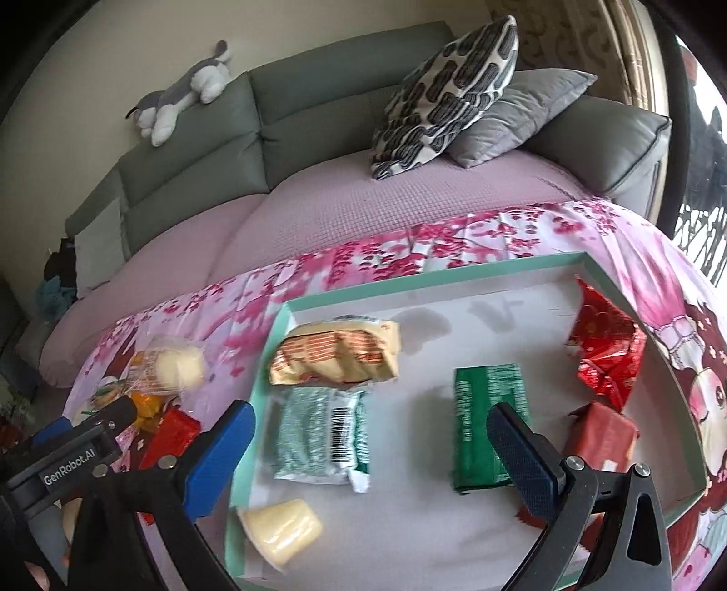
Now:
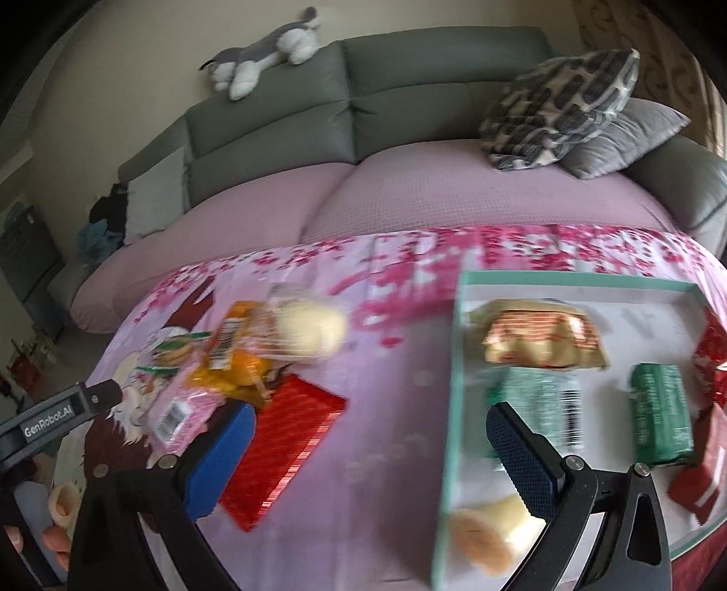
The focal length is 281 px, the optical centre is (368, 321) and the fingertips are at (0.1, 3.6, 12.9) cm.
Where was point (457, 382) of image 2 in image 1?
[258, 403]
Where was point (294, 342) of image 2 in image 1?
[162, 381]
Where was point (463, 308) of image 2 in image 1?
[275, 336]
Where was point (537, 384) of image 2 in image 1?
[311, 403]
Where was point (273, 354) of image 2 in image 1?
[157, 391]
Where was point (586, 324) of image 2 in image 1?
[370, 338]
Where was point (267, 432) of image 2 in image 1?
[157, 451]
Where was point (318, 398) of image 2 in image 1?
[185, 422]
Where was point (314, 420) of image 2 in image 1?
[180, 440]
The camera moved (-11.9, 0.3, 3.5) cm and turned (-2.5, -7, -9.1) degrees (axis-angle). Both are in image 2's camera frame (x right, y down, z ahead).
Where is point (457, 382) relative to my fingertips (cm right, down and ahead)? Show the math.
In image 1: (258, 403)
Lens distortion: too large to triangulate
Estimated depth ≈ 15.6 cm
Right of the camera ≈ 5.2 cm
Down from the camera ≈ 3.6 cm
Offset = (right, down, depth) − fingertips = (5.2, 3.6, 15.6) − (0.1, 3.6, 12.9) = (5.1, 0.0, 2.7) cm
If I closed now, would that point be between the fingertips? no
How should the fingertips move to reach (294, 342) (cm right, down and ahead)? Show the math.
In image 1: (162, 381)
Lens distortion: too large to triangulate
Estimated depth ≈ 19.7 cm
Right of the camera ≈ -5.4 cm
Down from the camera ≈ 1.5 cm
Offset = (right, down, depth) − fingertips = (-5.4, 1.5, 19.7) − (0.1, 3.6, 12.9) = (-5.5, -2.1, 6.8) cm
If I closed now, would that point be between the fingertips? no
